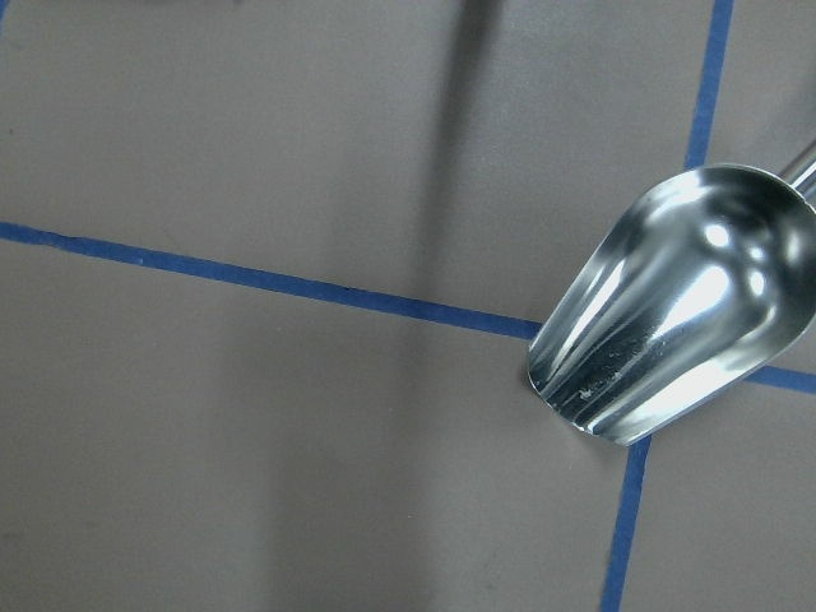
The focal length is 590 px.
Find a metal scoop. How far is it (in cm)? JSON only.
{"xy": [695, 292], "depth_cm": 28.7}
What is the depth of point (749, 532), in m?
0.305
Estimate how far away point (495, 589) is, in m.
0.315
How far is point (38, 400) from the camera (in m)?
0.337
